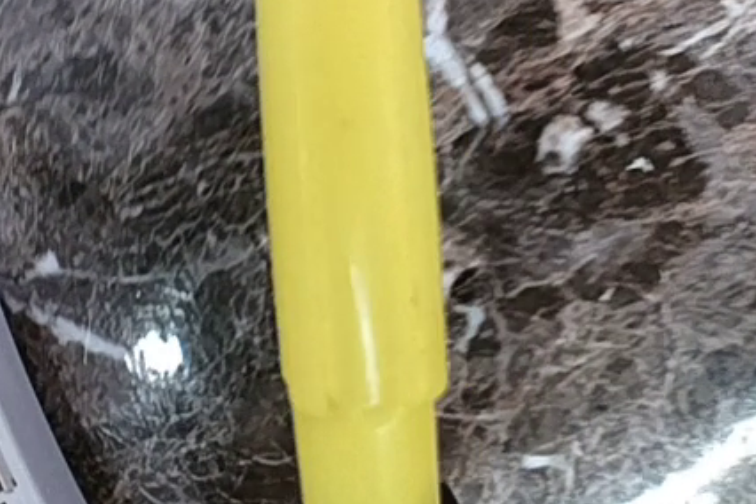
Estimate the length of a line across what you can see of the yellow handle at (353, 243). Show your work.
True size ≈ 1.6 cm
Edges: (271, 250), (439, 237)
Size in pixels = √((439 − 271)² + (250 − 237)²) = 169 px
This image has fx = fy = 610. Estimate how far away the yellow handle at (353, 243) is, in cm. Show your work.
Distance = focal length × true size ÷ size in pixels = 610 × 1.6 ÷ 169 = 5.8 cm
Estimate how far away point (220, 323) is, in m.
0.149
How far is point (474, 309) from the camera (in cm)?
14.7
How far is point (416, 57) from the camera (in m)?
0.059
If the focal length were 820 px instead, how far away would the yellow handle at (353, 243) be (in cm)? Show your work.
Distance = focal length × true size ÷ size in pixels = 820 × 1.6 ÷ 169 = 7.8 cm
